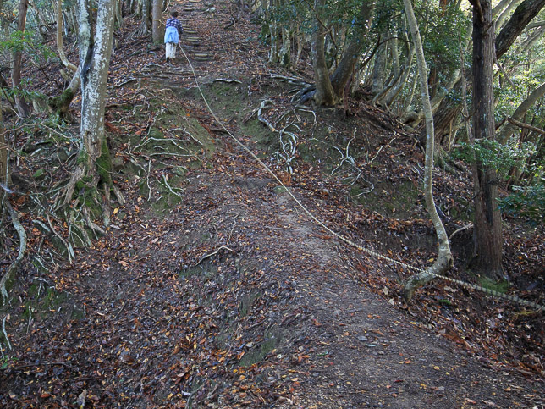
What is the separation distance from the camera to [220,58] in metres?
14.7

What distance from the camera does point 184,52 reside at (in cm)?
1413

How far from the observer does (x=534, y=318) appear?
708 centimetres

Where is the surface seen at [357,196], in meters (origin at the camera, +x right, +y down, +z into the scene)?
(1.83, -0.17, 9.69)

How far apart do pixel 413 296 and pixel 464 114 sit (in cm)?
386

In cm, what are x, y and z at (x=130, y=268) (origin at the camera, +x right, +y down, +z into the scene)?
(-245, 110, 698)

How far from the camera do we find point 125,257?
284 inches

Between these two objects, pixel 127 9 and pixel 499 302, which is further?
pixel 127 9

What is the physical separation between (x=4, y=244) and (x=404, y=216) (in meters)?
7.93

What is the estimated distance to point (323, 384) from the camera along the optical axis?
4154 millimetres

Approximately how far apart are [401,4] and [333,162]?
139 inches

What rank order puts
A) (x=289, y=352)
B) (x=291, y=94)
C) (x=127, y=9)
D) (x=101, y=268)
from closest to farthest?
(x=289, y=352) < (x=101, y=268) < (x=291, y=94) < (x=127, y=9)

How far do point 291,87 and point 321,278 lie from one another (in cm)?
764

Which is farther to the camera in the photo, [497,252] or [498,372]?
[497,252]

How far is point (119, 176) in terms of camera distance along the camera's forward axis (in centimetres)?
839

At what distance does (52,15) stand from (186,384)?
68.1ft

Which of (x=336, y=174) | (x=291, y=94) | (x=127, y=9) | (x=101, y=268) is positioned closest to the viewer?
(x=101, y=268)

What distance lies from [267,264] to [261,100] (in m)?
6.85

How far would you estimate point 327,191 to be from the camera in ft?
31.4

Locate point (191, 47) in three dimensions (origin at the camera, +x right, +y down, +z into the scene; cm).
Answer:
(-304, -583, 1536)

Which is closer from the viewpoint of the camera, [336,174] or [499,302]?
[499,302]

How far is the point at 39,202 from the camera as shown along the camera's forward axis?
7.20 metres

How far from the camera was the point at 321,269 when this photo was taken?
6.32 metres
